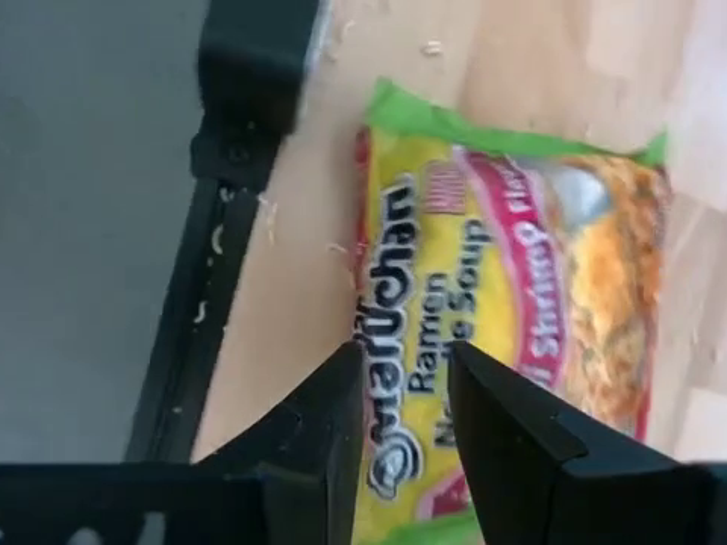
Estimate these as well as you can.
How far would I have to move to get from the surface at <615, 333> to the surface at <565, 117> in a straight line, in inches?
3.3 inches
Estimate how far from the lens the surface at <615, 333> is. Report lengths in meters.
0.159 meters
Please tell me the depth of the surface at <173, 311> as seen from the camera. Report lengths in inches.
6.0 inches
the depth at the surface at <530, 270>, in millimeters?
147 millimeters
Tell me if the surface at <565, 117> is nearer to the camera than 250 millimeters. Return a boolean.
true
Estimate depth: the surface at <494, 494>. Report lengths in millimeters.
79 millimeters
